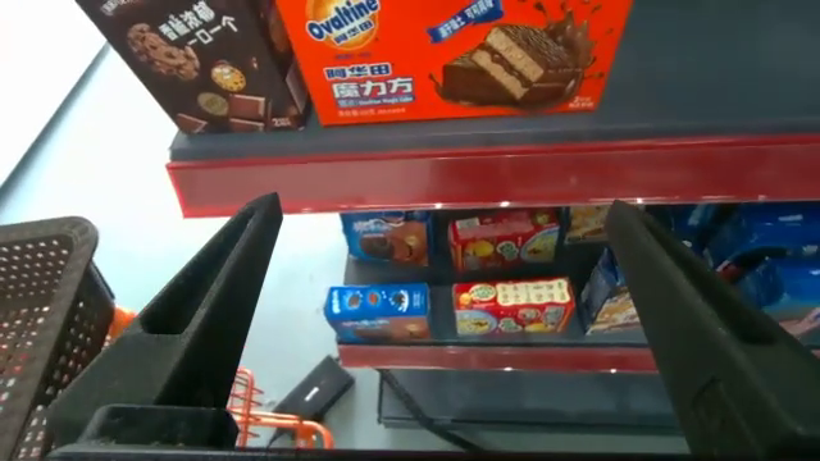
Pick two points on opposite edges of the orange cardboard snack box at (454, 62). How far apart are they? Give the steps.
True size ≈ 17.5 cm
Opposite edges: (299, 62), (611, 62)
Apparent size = 611 − 299 = 312 px
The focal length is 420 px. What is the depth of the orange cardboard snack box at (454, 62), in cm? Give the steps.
Depth = focal length × true size ÷ apparent size = 420 × 17.5 ÷ 312 = 23.6 cm
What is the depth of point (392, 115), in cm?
26.9
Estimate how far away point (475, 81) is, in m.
0.245
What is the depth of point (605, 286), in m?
0.496
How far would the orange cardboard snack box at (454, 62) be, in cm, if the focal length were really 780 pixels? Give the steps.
Depth = focal length × true size ÷ apparent size = 780 × 17.5 ÷ 312 = 43.8 cm
